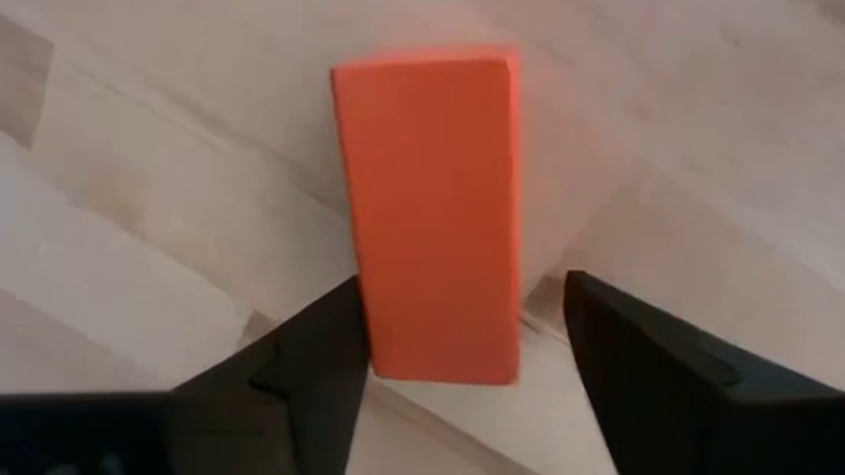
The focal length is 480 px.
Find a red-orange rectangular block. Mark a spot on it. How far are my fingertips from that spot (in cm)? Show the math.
Where the fingertips would meet: pixel (477, 291), depth: about 10.9 cm
Red-orange rectangular block: pixel (425, 103), depth: about 7.2 cm
Ahead = object depth - fingertip depth = 7.2 - 10.9 = -3.7 cm
Right of the fingertips: about -1.1 cm
Down from the fingertips: about -3.4 cm
Straight-line distance = sqrt(ahead^2 + right^2 + down^2) = sqrt((-3.7)^2 + (-1.1)^2 + (-3.4)^2) = 5.1 cm
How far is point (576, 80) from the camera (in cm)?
9.7
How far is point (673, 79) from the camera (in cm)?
9.4
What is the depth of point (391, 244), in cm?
8.3
